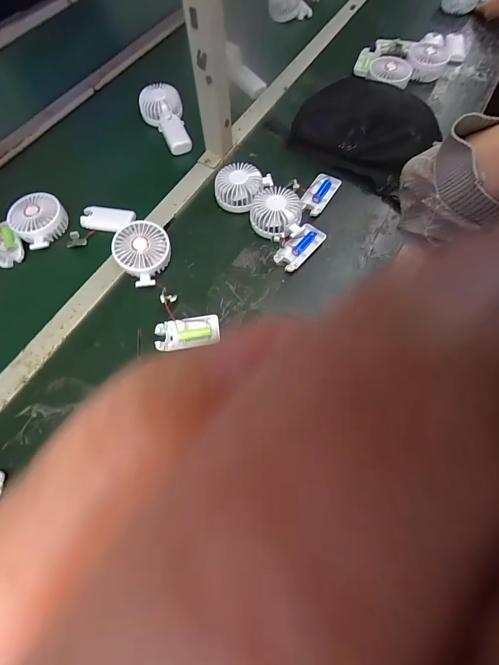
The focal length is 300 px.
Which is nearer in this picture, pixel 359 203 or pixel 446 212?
pixel 446 212

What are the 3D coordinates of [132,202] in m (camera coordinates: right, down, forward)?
(-0.285, -0.320, 0.715)

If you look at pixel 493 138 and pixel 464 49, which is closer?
pixel 493 138

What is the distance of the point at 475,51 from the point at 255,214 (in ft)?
2.348

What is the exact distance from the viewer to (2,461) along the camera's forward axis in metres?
0.398

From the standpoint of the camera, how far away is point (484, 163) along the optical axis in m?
0.196

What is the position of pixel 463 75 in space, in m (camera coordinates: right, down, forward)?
(0.477, -0.577, 0.653)

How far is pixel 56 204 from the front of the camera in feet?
1.679

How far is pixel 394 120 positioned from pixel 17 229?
67.1cm

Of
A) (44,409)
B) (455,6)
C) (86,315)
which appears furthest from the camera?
(455,6)

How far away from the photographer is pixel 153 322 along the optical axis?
0.462 metres

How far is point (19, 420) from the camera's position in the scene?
0.418 meters

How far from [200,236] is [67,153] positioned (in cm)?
42.3

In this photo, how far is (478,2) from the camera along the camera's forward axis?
71.6 cm

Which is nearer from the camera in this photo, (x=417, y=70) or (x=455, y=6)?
(x=417, y=70)

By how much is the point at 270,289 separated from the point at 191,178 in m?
0.273

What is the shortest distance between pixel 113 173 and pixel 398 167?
62.5 cm

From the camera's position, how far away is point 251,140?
1.969 feet

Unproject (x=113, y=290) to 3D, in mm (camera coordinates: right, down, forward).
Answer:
(-218, -71, 477)

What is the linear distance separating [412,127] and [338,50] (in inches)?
16.54

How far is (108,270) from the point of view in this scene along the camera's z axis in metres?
0.492

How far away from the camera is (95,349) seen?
45.5 cm

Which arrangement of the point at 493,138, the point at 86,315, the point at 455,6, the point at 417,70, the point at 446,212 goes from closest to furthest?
1. the point at 493,138
2. the point at 446,212
3. the point at 86,315
4. the point at 417,70
5. the point at 455,6
